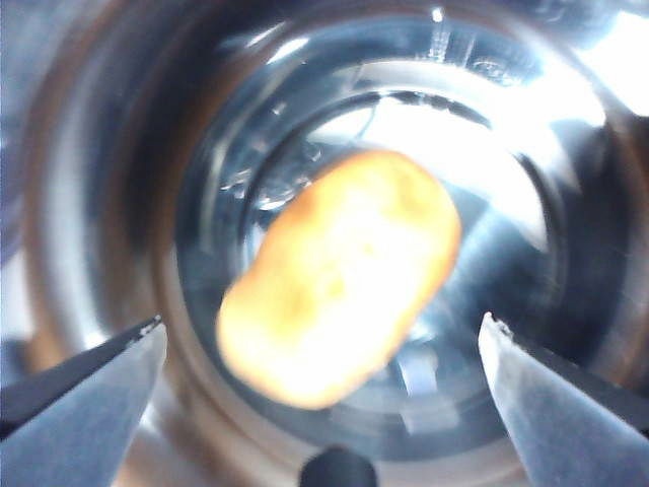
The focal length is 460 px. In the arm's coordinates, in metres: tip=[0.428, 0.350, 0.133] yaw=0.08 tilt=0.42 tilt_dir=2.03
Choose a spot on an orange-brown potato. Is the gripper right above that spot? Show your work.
Orange-brown potato: at (340, 275)
Going straight down, the gripper lands at: (338, 348)
Offset right in the image: about 0.000 m
Offset up in the image: about 0.020 m
Image right, in the arm's axes = (cos(yaw), sin(yaw)) = (cos(0.08), sin(0.08)) = (0.997, 0.080)
Image up, in the arm's axes = (-sin(yaw), cos(yaw)) = (-0.080, 0.997)
Move = offset right * image right + offset up * image up = 0.000 * (0.997, 0.080) + 0.020 * (-0.080, 0.997) = (-0.002, 0.020) m
Target = tip + move = (0.428, 0.350) + (-0.002, 0.020) = (0.426, 0.370) m
Distance to move = sqrt((-0.002)^2 + 0.020^2) = 0.02010 m
Lined up (within 0.02 m)? 0.02010 >= 0.02, so no
